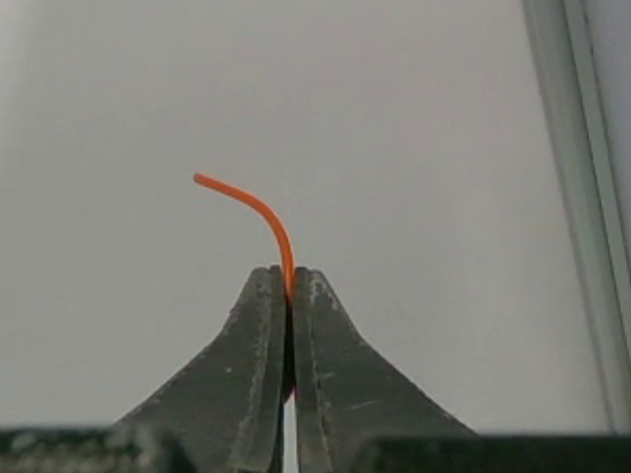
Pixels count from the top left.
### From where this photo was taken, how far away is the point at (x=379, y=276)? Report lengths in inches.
24.8

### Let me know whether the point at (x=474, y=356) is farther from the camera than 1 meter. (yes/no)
No

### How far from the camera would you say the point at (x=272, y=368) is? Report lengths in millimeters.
97

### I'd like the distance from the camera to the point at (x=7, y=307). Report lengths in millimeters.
645

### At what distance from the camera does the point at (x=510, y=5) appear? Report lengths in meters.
0.530

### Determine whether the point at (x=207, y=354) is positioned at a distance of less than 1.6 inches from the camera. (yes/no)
No

